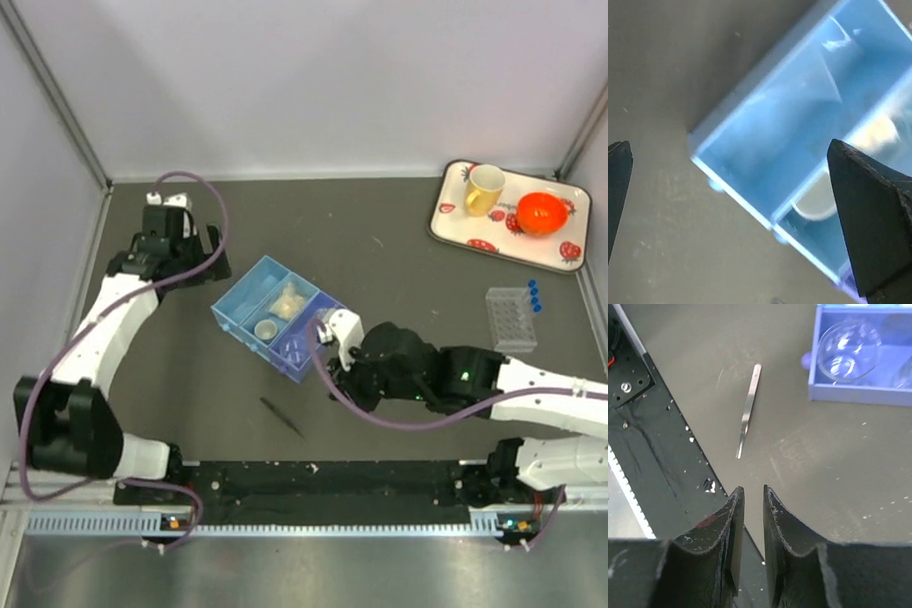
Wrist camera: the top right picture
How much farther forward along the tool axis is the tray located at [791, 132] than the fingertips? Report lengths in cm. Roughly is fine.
10

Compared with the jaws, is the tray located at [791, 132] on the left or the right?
right

